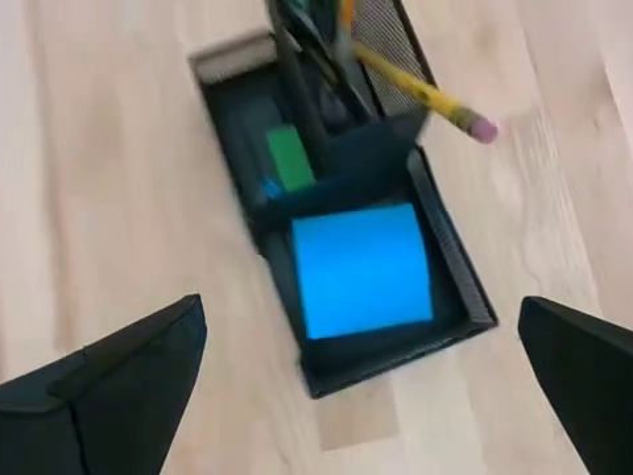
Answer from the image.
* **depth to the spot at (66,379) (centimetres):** 6.3
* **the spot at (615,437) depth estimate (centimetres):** 7.6
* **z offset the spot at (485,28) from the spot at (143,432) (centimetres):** 21.3
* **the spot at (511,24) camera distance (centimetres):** 29.0
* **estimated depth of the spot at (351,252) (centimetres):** 25.8
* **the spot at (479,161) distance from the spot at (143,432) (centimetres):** 25.9
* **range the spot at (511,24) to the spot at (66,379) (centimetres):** 33.0
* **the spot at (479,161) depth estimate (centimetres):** 27.9
